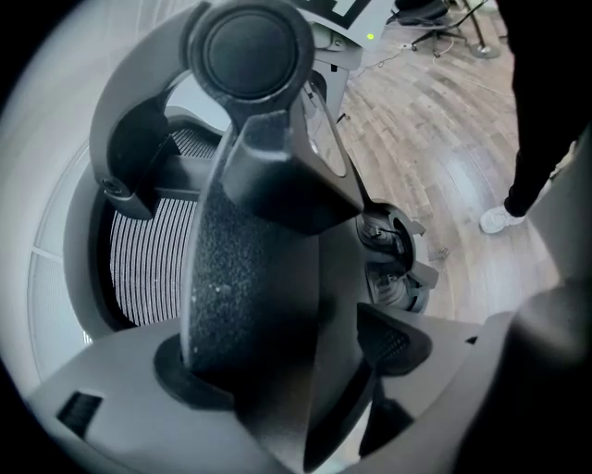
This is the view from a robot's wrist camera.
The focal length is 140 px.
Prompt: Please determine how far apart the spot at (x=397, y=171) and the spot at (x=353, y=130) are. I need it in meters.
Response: I'd say 0.766m.

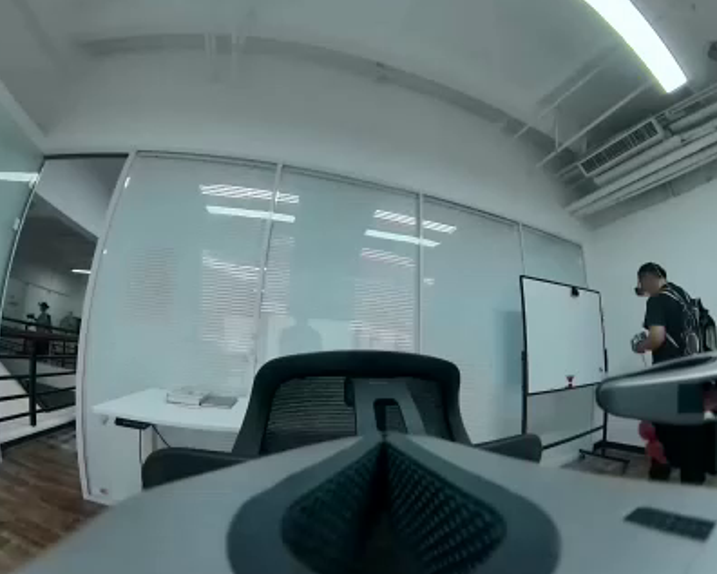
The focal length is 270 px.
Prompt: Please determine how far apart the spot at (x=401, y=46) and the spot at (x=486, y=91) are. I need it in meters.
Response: I'd say 0.842m.

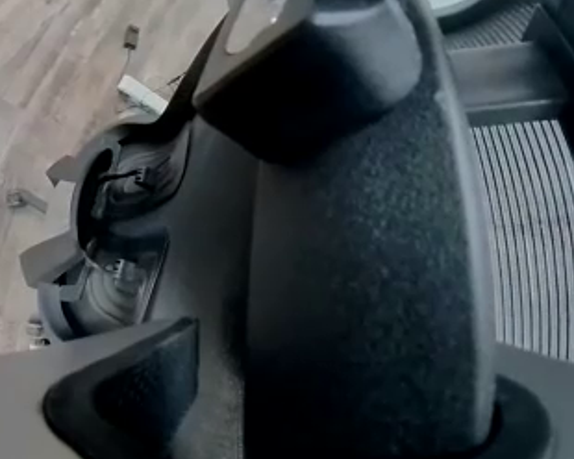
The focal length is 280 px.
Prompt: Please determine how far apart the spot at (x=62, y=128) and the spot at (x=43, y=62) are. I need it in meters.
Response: I'd say 0.242m.

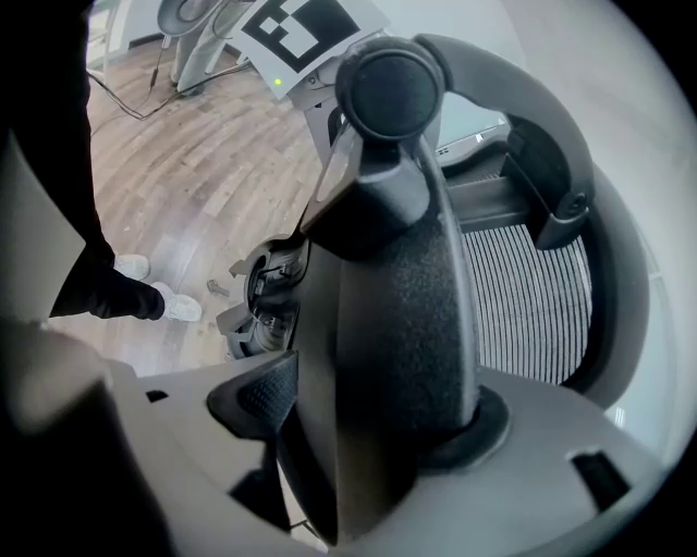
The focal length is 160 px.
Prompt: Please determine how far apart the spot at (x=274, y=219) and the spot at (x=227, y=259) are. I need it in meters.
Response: I'd say 0.420m.

